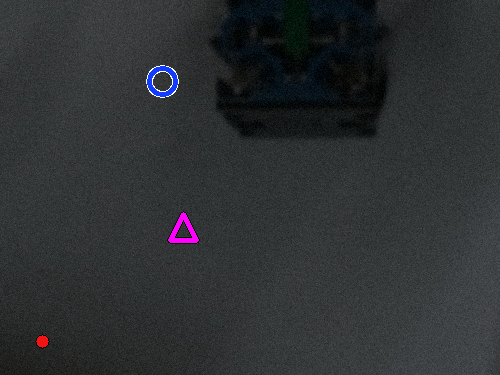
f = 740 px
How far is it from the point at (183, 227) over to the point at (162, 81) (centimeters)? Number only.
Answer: 3.9
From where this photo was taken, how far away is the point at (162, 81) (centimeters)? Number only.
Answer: 19.0
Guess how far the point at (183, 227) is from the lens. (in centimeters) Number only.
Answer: 17.9
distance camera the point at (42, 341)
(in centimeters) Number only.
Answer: 17.4
